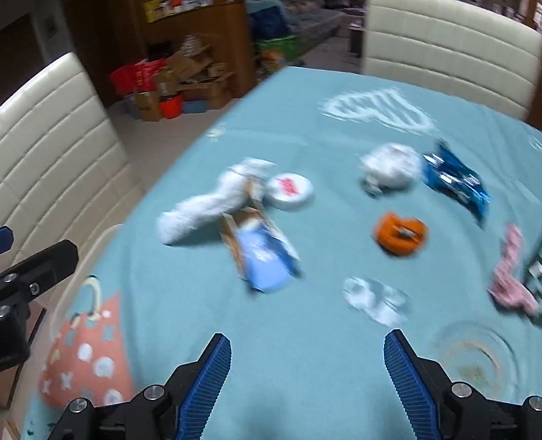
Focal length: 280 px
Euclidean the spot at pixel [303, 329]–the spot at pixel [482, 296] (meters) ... 0.148
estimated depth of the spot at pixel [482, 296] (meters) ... 0.173
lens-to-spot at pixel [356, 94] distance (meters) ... 0.411
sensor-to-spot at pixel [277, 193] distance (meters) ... 0.258
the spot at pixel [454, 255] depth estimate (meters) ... 0.202
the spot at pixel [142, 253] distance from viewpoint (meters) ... 0.254
